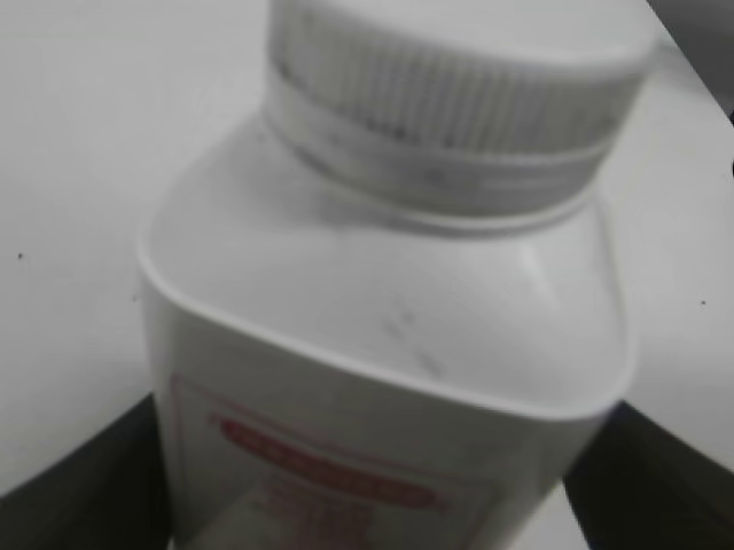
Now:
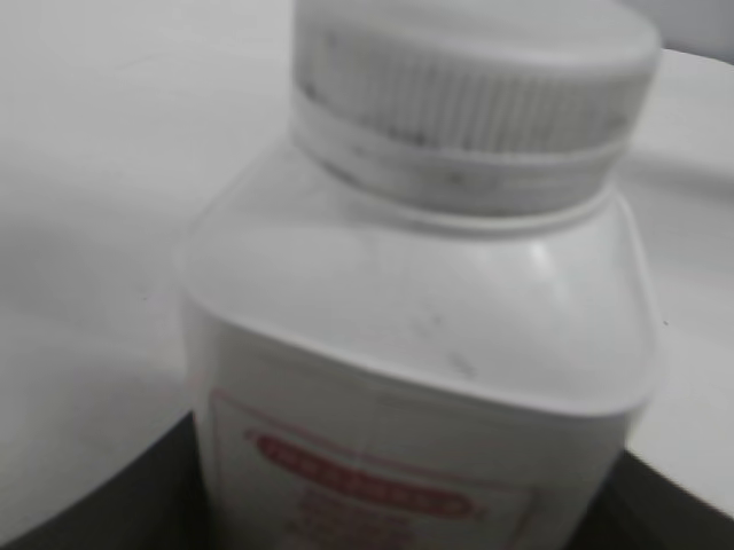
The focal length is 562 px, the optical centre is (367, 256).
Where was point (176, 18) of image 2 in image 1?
out of view
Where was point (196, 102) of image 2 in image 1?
out of view
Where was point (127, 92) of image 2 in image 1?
out of view
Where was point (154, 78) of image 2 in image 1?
out of view
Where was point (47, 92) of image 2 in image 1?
out of view
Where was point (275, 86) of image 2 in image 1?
out of view
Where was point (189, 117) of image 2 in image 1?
out of view
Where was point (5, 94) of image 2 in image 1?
out of view
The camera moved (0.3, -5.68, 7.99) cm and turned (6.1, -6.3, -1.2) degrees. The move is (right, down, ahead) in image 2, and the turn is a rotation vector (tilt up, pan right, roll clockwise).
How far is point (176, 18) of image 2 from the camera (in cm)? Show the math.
Same point in image 1: out of view, so can't triangulate
Estimated depth: about 41.8 cm
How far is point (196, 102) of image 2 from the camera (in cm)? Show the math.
Same point in image 1: out of view, so can't triangulate
Estimated depth: about 31.5 cm
